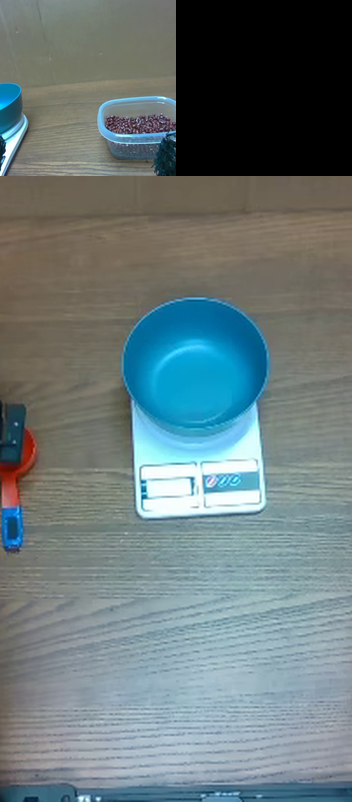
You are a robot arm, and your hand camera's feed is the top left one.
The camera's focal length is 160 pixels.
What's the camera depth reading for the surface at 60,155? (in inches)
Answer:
Roughly 12.6 in.
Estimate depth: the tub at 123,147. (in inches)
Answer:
Roughly 10.7 in.
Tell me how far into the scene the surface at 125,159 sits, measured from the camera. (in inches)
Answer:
Roughly 11.7 in.
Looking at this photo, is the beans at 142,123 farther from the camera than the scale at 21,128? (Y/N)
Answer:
N.
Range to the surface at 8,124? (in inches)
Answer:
Roughly 13.2 in.
